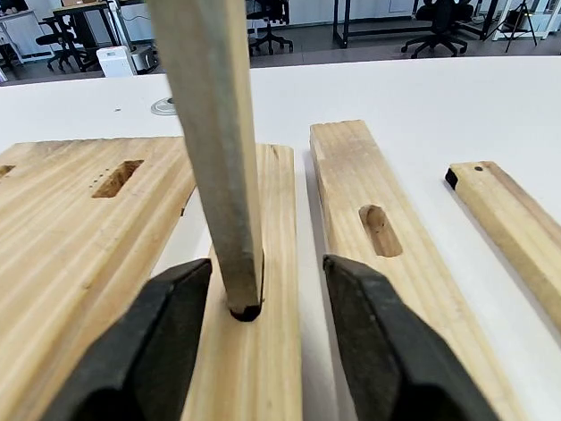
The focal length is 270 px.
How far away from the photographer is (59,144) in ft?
0.680

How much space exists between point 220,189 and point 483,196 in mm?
160

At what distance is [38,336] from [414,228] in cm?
15.8

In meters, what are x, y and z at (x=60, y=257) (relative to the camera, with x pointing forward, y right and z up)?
(0.115, -0.096, -0.021)

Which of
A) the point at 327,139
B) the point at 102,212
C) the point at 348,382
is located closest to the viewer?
the point at 348,382

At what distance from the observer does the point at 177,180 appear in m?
0.174

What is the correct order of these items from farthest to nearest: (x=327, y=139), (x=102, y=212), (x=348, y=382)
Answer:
1. (x=327, y=139)
2. (x=102, y=212)
3. (x=348, y=382)

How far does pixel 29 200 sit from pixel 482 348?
22.5 cm

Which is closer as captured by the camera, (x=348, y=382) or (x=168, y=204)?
(x=348, y=382)

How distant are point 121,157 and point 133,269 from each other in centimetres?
9.3

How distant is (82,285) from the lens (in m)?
0.104

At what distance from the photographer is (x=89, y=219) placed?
0.443 ft

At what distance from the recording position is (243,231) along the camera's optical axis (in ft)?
0.231

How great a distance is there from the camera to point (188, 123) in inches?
2.13

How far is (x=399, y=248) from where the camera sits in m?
0.124

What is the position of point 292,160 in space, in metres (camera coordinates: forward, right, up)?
(0.182, 0.008, 0.032)

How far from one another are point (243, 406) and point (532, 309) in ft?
0.422

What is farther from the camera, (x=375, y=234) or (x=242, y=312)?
(x=375, y=234)

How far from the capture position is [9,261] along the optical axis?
11.4 cm

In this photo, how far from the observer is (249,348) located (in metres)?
0.088

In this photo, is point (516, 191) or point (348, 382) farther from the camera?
point (516, 191)

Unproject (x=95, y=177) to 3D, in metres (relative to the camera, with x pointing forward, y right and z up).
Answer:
(0.167, -0.114, 0.020)
